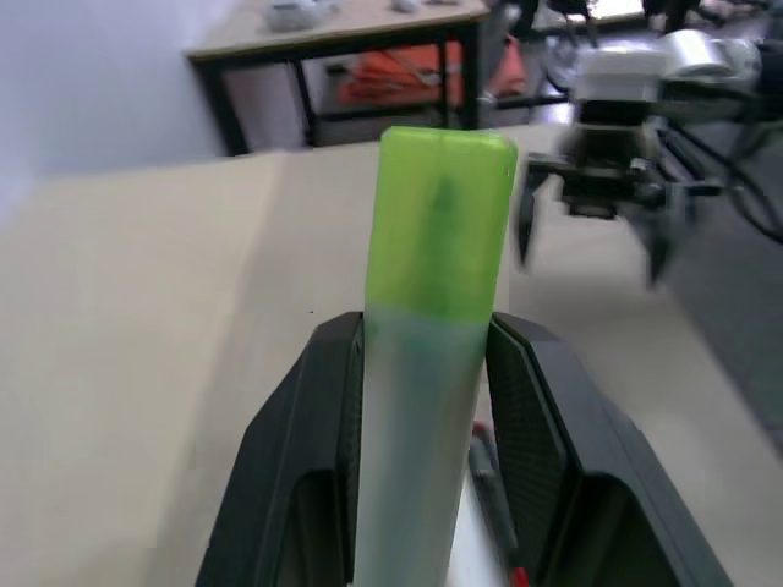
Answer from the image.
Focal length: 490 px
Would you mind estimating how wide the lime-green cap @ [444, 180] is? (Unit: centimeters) 2.5 centimeters.
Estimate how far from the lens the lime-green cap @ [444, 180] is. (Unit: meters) 0.088 meters.
